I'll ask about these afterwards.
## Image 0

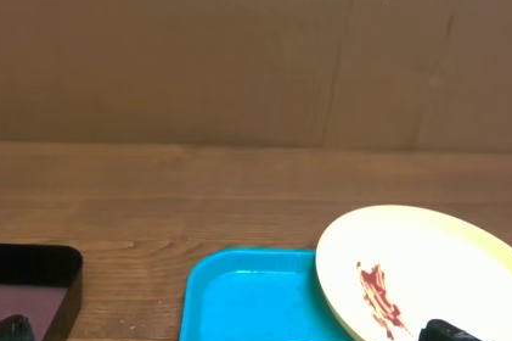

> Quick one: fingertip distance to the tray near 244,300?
9.6 inches from the fingertips.
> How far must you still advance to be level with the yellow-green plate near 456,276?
About 8.3 inches along the axis.
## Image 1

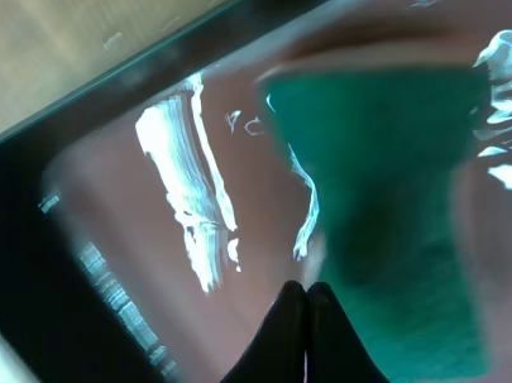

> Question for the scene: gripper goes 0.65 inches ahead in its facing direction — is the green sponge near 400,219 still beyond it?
yes
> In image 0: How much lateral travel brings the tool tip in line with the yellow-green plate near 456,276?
Looks like 8.0 inches to the right.
